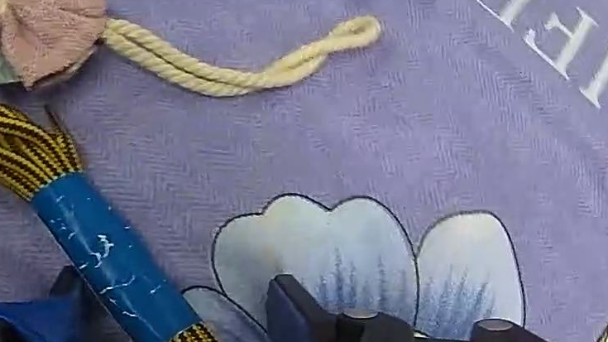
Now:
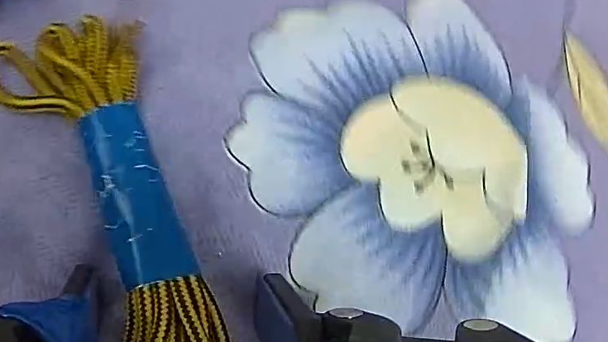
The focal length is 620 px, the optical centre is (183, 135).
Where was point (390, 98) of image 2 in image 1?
out of view
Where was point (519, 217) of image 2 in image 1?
out of view
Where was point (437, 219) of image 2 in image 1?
out of view
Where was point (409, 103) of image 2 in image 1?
out of view
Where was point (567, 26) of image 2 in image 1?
out of view
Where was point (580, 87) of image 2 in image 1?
out of view
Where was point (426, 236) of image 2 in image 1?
out of view
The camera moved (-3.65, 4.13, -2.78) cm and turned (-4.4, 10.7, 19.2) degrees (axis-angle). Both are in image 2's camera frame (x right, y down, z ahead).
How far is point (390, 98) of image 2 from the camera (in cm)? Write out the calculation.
Match in image 1: out of view, so can't triangulate
Estimated depth ≈ 18.6 cm
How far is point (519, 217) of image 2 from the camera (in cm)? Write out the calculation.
Match in image 1: out of view, so can't triangulate
Estimated depth ≈ 16.6 cm
